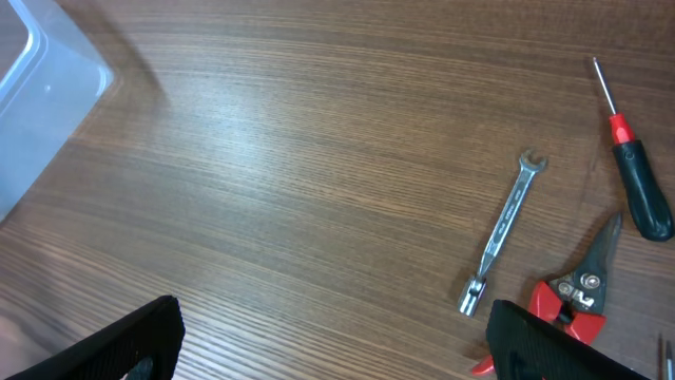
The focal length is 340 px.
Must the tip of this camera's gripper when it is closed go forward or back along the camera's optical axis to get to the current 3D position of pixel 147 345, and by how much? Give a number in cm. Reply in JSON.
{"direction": "back", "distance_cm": 1.7}

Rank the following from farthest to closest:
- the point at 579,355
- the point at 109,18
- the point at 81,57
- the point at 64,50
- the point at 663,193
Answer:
the point at 109,18 → the point at 81,57 → the point at 64,50 → the point at 663,193 → the point at 579,355

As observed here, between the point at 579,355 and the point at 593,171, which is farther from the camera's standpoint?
the point at 593,171

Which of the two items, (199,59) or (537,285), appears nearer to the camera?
(537,285)

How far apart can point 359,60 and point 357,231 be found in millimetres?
166

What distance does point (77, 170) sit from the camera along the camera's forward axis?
1.384 ft

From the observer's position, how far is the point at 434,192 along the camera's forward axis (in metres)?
0.307

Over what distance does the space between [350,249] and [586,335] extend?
0.195 meters

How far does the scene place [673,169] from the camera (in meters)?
0.261

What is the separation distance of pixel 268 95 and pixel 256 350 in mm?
261

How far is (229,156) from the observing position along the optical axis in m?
0.365

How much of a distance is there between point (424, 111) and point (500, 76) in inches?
2.78

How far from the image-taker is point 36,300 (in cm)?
42.5

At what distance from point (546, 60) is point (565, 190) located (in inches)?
4.40

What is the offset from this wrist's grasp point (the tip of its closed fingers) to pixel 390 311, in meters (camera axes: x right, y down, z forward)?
(0.051, 0.077, 0.215)

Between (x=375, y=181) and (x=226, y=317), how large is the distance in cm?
20.8

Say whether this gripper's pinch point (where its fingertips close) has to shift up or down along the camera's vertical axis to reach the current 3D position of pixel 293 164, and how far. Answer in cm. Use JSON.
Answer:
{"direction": "up", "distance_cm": 6.0}

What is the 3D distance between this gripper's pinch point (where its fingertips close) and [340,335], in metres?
0.248

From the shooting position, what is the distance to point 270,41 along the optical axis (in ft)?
1.187

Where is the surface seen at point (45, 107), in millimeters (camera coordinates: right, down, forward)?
(-320, -91, 375)

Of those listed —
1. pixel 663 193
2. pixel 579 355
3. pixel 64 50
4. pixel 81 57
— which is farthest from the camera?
pixel 81 57

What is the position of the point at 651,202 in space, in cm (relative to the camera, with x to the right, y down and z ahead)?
(23.3, 1.0, 24.9)

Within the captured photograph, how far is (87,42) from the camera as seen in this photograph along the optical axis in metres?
0.417

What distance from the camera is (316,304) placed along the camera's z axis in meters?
0.328

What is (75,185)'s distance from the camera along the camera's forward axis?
1.382 ft

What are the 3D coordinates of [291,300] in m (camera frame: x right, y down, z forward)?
(-0.042, 0.109, 0.335)

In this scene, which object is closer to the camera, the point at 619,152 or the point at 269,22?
the point at 619,152
